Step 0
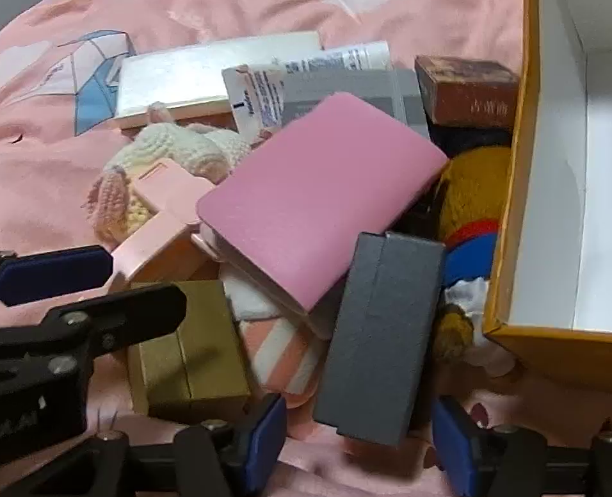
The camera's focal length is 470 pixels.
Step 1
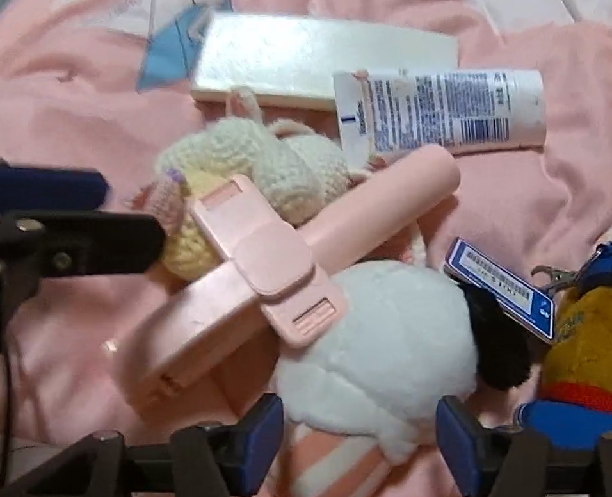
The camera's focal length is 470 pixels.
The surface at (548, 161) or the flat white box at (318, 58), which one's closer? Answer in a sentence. The flat white box at (318, 58) and the surface at (548, 161) differ in depth, and the closer of them is the surface at (548, 161).
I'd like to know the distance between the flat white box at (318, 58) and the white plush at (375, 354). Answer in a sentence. Going straight from the flat white box at (318, 58) to the white plush at (375, 354) covers 18.1cm.
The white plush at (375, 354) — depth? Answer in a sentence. The image puts the white plush at (375, 354) at a depth of 16.9cm.
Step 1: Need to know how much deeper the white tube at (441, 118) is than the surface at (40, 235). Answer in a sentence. Seen from the camera, the white tube at (441, 118) lies further off than the surface at (40, 235) by about 13.3cm.
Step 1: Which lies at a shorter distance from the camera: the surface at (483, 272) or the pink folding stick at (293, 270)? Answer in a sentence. Looking at the surface at (483, 272) and the pink folding stick at (293, 270), what sits nearer the lens is the pink folding stick at (293, 270).
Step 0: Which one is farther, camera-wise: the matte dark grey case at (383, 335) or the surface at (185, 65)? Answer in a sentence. Comparing how far the matte dark grey case at (383, 335) and the surface at (185, 65) are from the camera, the farther is the surface at (185, 65).
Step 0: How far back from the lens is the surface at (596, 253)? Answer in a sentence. Seen from the camera, the surface at (596, 253) lies at a depth of 21.4cm.
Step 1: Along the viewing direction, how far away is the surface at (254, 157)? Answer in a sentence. Seen from the camera, the surface at (254, 157) lies at a depth of 20.7cm.
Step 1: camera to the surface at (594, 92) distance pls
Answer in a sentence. The surface at (594, 92) appears at a camera distance of 22.8cm.
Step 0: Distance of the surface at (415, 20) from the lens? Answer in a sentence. Along the camera's viewing axis, the surface at (415, 20) is 31.5cm out.
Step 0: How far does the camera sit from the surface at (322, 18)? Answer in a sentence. Seen from the camera, the surface at (322, 18) lies at a depth of 36.9cm.
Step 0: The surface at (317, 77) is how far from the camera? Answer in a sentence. The estimated depth of the surface at (317, 77) from the camera is 28.7cm.
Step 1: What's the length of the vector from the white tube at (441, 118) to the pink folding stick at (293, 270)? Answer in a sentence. The white tube at (441, 118) and the pink folding stick at (293, 270) are 12.7cm apart.
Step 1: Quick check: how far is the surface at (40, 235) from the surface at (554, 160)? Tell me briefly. Straight-line distance, the surface at (40, 235) to the surface at (554, 160): 23.7cm.
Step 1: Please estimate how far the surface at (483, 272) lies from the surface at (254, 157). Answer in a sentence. The Euclidean distance from the surface at (483, 272) to the surface at (254, 157) measures 11.5cm.
